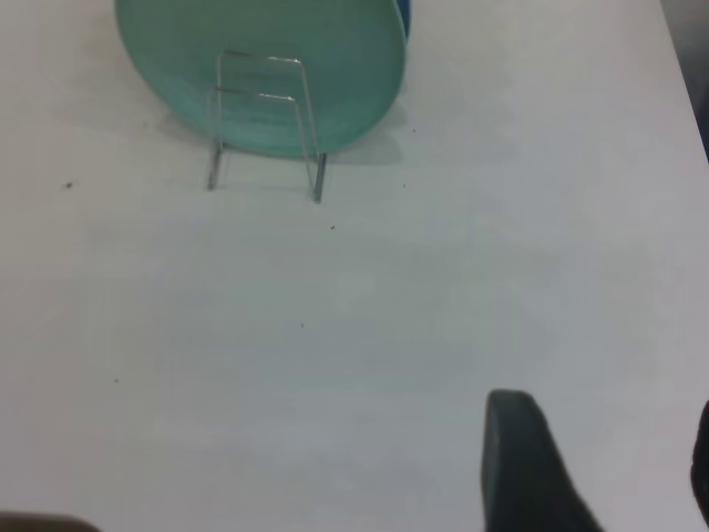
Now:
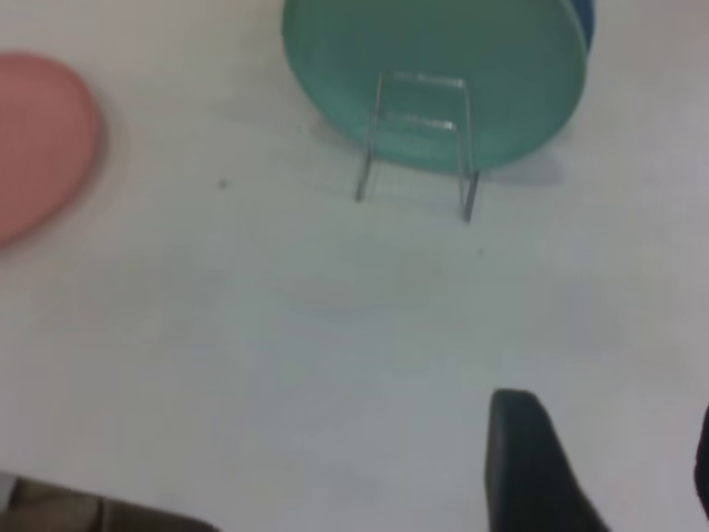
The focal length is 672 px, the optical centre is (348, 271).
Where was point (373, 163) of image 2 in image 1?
[224, 154]
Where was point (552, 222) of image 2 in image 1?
[396, 195]
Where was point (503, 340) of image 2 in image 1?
[360, 305]
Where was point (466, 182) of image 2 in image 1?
[314, 165]
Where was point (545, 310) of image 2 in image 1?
[397, 274]
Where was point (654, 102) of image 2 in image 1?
[476, 87]
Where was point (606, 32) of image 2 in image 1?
[430, 30]
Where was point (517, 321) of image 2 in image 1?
[372, 287]
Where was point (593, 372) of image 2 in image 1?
[444, 324]
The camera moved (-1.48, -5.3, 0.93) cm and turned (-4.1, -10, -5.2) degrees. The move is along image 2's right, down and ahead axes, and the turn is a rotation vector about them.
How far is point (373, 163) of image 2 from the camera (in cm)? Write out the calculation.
In image 1: (224, 154)
Lens distortion: small
With the camera's turn undone = (224, 154) rotated by (4.1, 10, 5.2) degrees = (355, 100)
Shift in y = 100 - 163 = -63 px
Pixels from centre = 100 - 271 = -171 px
Depth = (focal length · move down - pixels from centre · move ahead) / shift = (672 · (-5.3) - (-171) · 0.93) / (-63) = (-3561.6 - (-159.03)) / (-63) = -3402.57 / (-63) = 54.0 cm
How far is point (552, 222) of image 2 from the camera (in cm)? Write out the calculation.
In image 1: (396, 195)
Lens distortion: small
With the camera's turn undone = (396, 195) rotated by (4.1, 10, 5.2) degrees = (527, 153)
Shift in y = 153 - 222 = -69 px
Pixels from centre = 153 - 271 = -118 px
Depth = (focal length · move down - pixels from centre · move ahead) / shift = (672 · (-5.3) - (-118) · 0.93) / (-69) = (-3561.6 - (-109.74)) / (-69) = -3451.86 / (-69) = 50.0 cm
